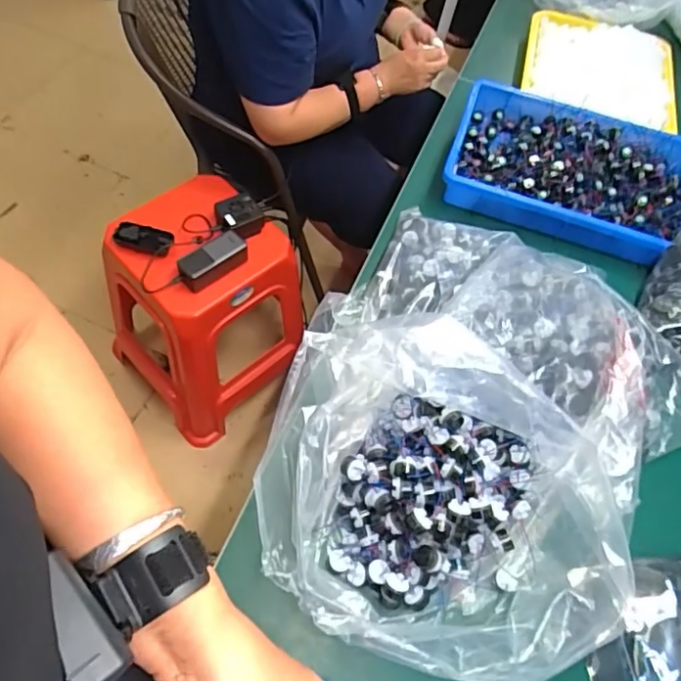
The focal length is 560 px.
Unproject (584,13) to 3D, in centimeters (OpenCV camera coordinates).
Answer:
(49.2, -66.3, 115.1)

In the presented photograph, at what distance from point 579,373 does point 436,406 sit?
0.499 ft

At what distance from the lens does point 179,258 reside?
1.041 metres

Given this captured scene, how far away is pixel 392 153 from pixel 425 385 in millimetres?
811

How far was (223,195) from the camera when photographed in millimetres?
1128

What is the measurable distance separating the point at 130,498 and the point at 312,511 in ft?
0.930

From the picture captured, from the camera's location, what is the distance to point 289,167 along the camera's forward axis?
1147mm

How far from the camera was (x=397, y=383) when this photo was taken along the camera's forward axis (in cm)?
52.1

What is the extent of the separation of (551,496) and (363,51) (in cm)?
92.5

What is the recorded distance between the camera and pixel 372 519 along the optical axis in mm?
563

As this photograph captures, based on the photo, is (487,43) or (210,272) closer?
(210,272)

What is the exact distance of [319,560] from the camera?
1.887 feet

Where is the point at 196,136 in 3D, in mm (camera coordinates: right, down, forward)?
(-321, -452, 1218)

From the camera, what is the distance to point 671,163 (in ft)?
2.878

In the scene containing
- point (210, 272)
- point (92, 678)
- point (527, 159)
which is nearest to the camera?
point (92, 678)

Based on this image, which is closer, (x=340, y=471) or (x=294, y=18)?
(x=340, y=471)

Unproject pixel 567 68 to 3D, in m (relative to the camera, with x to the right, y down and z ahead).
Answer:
(0.440, -0.530, 1.106)

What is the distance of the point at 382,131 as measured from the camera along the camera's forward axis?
44.72 inches

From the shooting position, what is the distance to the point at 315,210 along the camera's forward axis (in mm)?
1277

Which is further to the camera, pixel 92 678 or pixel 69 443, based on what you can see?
pixel 69 443

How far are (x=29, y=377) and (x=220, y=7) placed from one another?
0.932m

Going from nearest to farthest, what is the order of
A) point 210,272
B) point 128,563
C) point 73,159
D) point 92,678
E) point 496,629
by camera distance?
point 92,678, point 128,563, point 496,629, point 210,272, point 73,159

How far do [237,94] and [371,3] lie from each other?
333 mm
